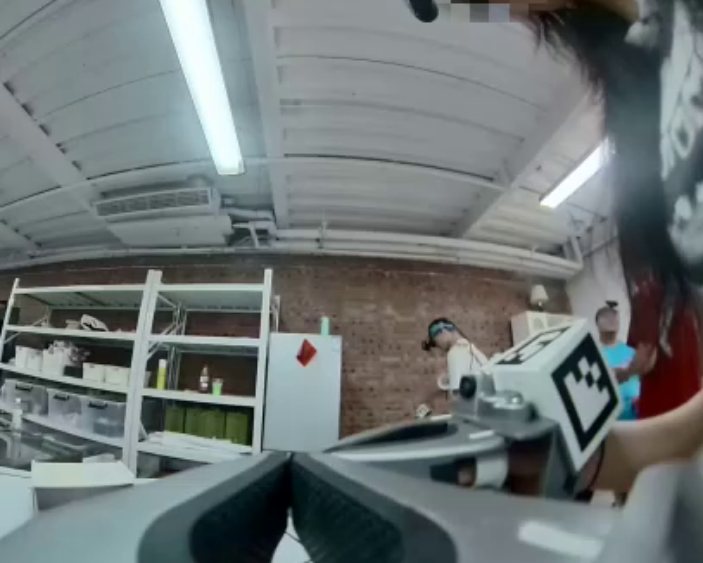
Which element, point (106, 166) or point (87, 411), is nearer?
point (87, 411)

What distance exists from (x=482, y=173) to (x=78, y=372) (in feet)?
13.73

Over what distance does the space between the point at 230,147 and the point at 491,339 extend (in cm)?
313.2

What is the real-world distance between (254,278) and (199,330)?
817 mm

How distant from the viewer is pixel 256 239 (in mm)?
2541

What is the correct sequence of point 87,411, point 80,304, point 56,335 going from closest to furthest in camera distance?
1. point 87,411
2. point 56,335
3. point 80,304

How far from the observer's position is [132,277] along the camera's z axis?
2417mm

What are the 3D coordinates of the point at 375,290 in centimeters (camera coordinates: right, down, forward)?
(26.2, 10.0, 287.6)

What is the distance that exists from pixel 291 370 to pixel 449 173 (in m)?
2.10

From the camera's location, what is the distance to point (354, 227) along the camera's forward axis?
3.12m

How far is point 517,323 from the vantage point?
2913 mm

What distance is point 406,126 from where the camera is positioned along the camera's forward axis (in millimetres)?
1998

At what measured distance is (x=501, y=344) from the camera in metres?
2.92

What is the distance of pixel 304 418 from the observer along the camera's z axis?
65.47 inches

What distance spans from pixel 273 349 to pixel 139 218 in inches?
78.30

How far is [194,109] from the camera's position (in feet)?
5.15

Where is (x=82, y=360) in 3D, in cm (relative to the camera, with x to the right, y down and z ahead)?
(-253.3, 67.5, 155.8)

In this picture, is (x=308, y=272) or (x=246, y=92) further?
(x=308, y=272)

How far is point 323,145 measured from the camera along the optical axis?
6.887 feet

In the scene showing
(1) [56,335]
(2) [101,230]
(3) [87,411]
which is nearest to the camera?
(3) [87,411]

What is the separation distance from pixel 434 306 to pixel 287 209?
6.107 feet

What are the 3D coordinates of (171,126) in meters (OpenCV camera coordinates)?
(-1.314, -1.300, 1.633)

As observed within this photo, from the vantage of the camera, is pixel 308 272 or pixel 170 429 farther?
pixel 308 272
